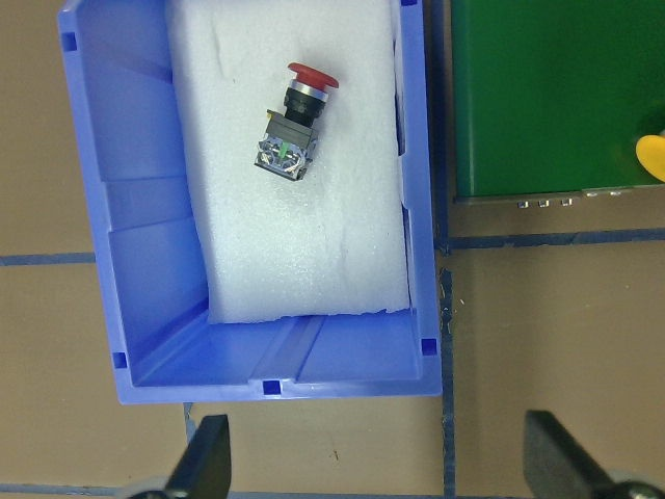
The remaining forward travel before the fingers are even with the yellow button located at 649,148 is 14.8 centimeters.
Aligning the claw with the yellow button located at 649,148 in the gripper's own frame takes 18.3 centimeters right and 10.7 centimeters up.
